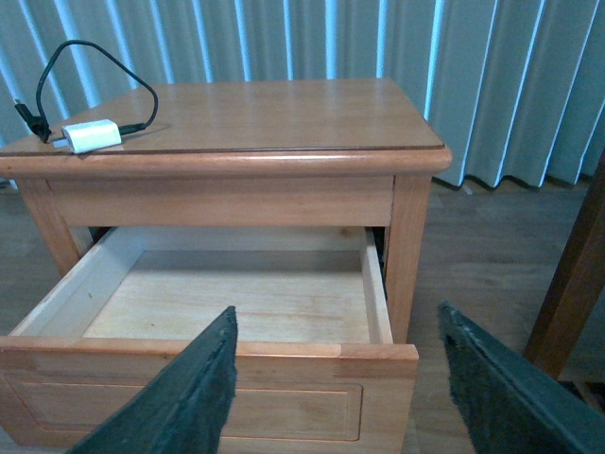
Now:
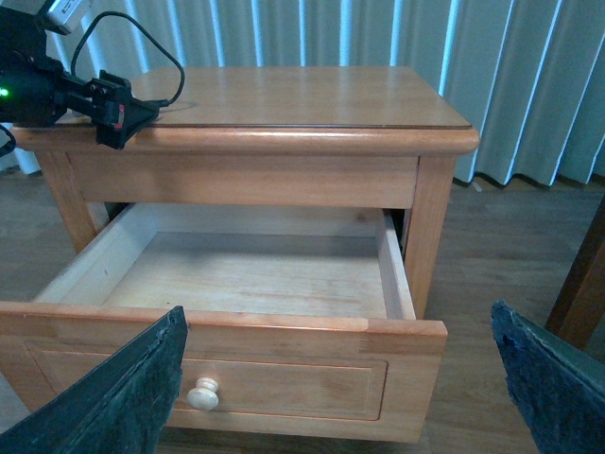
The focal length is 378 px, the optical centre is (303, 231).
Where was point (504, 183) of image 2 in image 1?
[494, 185]
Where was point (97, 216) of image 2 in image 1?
[81, 239]
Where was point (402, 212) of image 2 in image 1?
[382, 228]
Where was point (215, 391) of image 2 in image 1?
hidden
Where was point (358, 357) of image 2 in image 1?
[333, 381]
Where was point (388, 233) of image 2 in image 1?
[369, 250]
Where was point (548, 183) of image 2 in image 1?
[537, 185]
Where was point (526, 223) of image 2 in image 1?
[516, 226]
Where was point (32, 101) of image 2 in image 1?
moved
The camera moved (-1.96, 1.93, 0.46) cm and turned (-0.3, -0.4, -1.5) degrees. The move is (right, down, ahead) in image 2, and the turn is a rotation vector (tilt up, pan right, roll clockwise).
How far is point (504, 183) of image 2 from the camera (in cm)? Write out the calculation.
Match in image 1: (494, 185)
Lens distortion: small
Corrected for the turn = (494, 185) rotated by (0.3, 0.4, 1.5) degrees = (499, 188)
Shift in x = 499 - 504 = -5 px, too small to triangulate
Estimated depth ≈ 143.5 cm
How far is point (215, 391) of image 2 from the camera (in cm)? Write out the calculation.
Match in image 1: hidden, so can't triangulate
Estimated depth ≈ 30.8 cm
